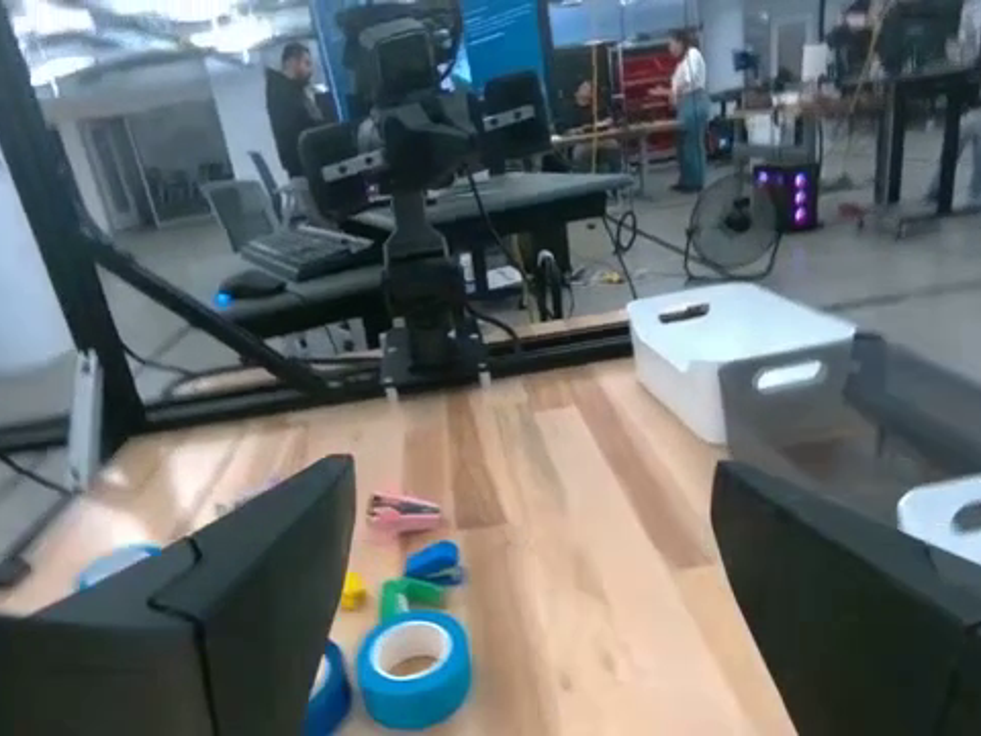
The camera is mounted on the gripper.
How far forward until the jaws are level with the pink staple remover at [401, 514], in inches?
The pink staple remover at [401, 514] is 13.2 in ahead.

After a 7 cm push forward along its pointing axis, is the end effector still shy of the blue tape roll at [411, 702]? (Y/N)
Y.

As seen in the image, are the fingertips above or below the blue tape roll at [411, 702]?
The fingertips appear above the blue tape roll at [411, 702] in the image.

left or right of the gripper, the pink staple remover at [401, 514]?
For the pink staple remover at [401, 514], it's left.

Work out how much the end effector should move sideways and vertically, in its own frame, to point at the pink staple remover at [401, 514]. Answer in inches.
Aligning the claw with the pink staple remover at [401, 514] in gripper coordinates takes 2.6 in left and 8.7 in down.

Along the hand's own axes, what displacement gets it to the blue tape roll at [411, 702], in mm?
The TCP reaches the blue tape roll at [411, 702] after a tool-frame translation of 42 mm left, 216 mm down and 157 mm forward.

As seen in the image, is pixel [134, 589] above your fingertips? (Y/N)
N.

